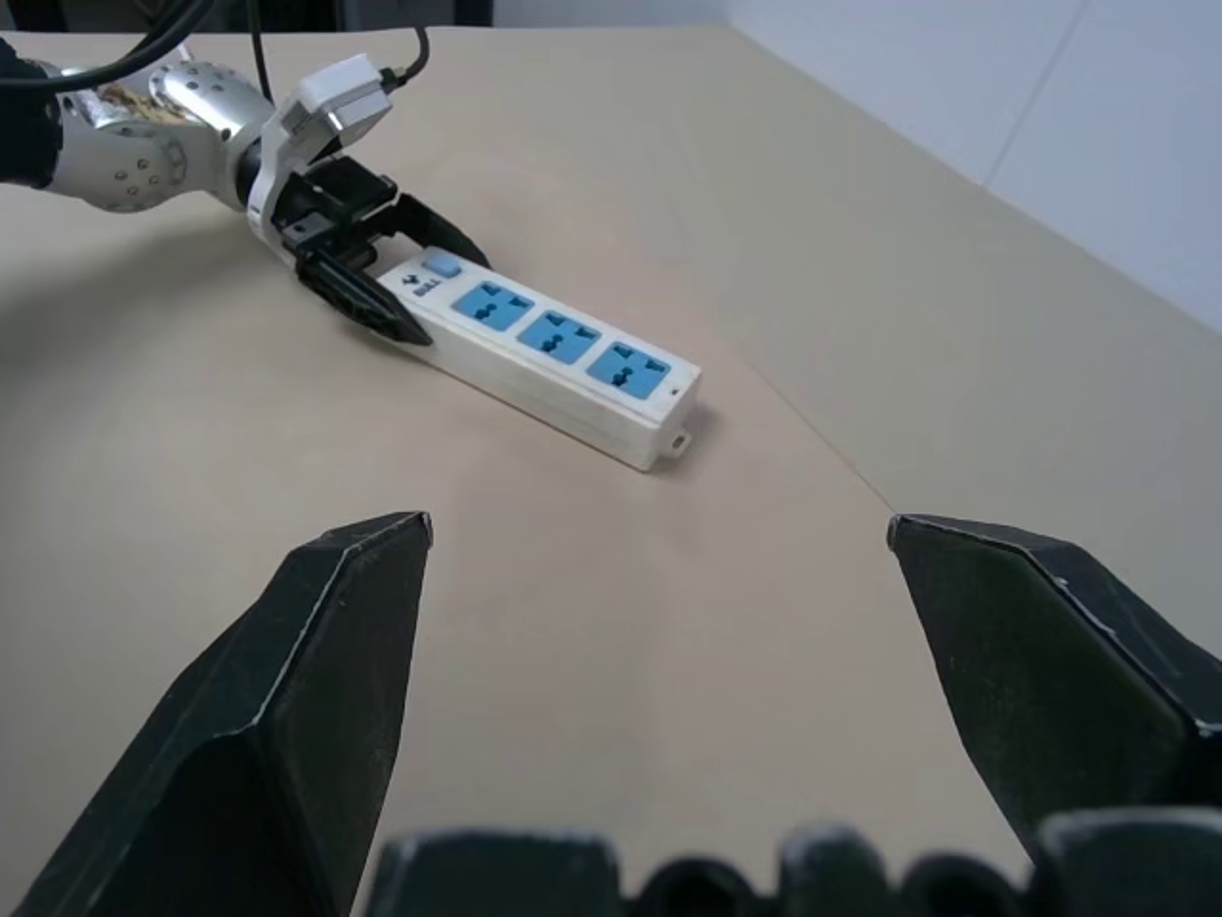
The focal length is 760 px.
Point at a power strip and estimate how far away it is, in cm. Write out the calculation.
Location: (592, 381)
Edges: (383, 275), (682, 424)
Apparent span = √((682 − 383)² + (424 − 275)²) = 334 px
True span ≈ 17.2 cm
Distance = focal length × true span / apparent span = 760 × 17.2 / 334 = 39.1 cm
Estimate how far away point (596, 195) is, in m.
0.570
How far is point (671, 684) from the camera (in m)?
0.303
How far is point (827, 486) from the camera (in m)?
0.402
